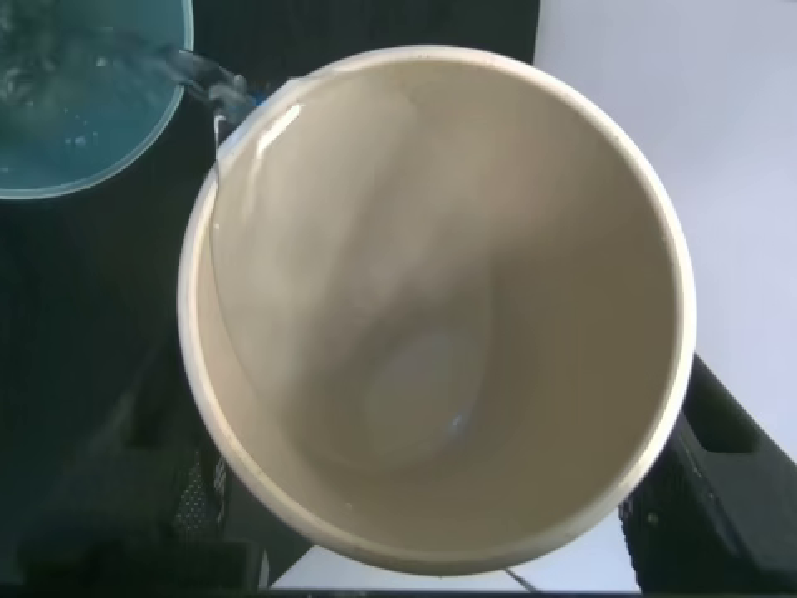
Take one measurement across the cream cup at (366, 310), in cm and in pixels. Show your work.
Real size ≈ 7.1 cm
Edges: (180, 310), (694, 310)
Size in pixels = 694 - 180 = 514 px
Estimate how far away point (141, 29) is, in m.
0.13
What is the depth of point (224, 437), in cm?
6.7
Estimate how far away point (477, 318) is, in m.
0.12
